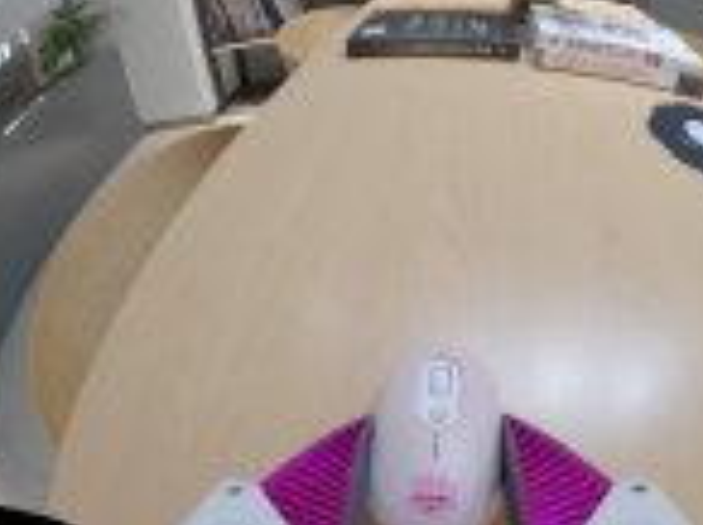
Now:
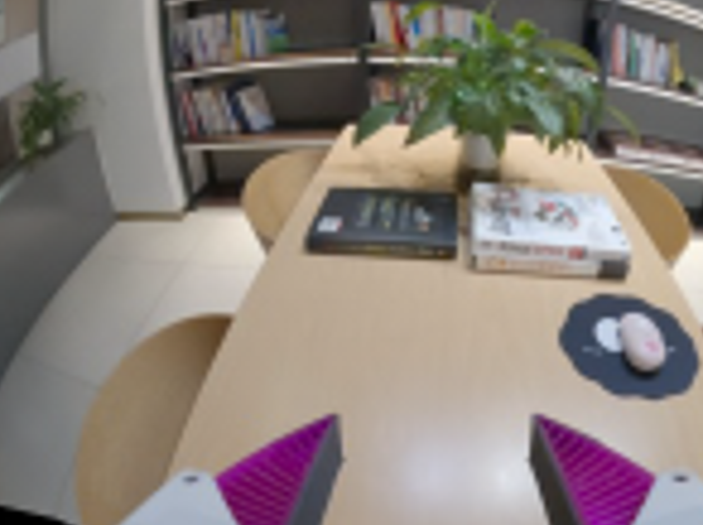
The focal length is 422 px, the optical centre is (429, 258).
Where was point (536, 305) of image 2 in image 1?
[616, 100]
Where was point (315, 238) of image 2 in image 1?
[356, 41]
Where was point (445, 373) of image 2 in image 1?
[520, 143]
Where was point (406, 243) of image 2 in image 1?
[462, 40]
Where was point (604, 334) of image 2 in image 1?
[696, 132]
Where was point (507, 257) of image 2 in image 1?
[578, 55]
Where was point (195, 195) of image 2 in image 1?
[226, 98]
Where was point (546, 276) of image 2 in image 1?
[622, 82]
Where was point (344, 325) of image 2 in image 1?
[391, 105]
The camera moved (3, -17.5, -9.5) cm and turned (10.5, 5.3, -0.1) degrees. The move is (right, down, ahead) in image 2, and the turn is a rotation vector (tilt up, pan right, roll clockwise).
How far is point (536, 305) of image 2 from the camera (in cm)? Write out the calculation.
Same point in image 1: (616, 100)
Lens distortion: too large to triangulate
Depth ≈ 60.3 cm
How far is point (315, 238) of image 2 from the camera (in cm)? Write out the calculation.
Same point in image 1: (356, 41)
Lens distortion: too large to triangulate
Depth ≈ 67.3 cm
